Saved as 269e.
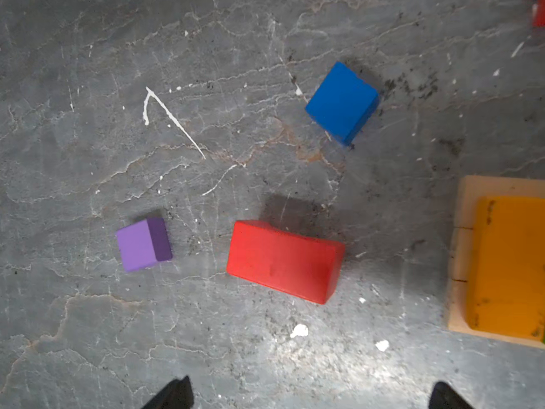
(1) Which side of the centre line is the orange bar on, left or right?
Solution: right
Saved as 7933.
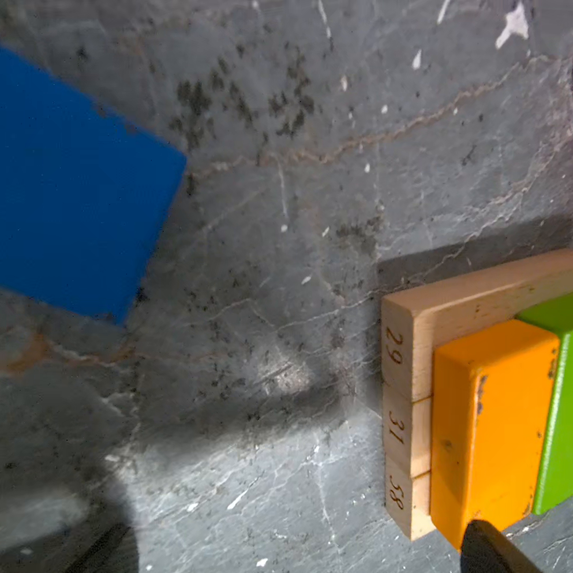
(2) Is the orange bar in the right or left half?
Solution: right
